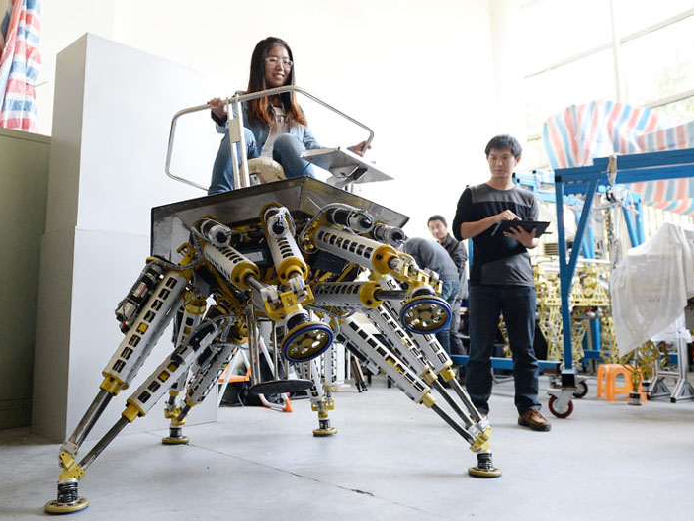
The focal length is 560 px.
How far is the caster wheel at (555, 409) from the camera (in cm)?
318.4
